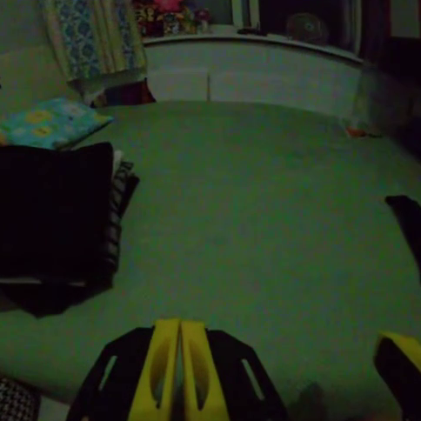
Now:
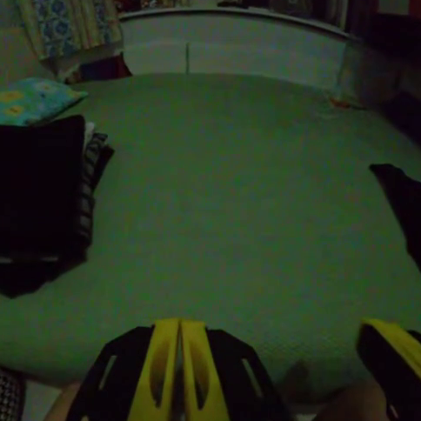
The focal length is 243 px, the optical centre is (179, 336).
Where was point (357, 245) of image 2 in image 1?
[372, 279]
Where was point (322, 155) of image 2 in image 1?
[339, 188]
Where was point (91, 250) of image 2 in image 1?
[117, 277]
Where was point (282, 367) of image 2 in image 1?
[294, 393]
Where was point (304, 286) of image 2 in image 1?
[321, 320]
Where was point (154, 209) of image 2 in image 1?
[178, 240]
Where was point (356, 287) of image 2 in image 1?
[370, 320]
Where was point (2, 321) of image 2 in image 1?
[26, 339]
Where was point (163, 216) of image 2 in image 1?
[188, 247]
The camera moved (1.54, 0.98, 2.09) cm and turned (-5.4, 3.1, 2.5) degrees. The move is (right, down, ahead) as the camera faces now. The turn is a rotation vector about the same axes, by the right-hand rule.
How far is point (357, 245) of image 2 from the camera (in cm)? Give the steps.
Same point in image 1: (372, 279)
Lens distortion: too large to triangulate
Depth by eye ≈ 45.7 cm
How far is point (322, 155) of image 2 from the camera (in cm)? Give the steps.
Same point in image 1: (339, 188)
Lens distortion: too large to triangulate
Depth by eye ≈ 54.3 cm
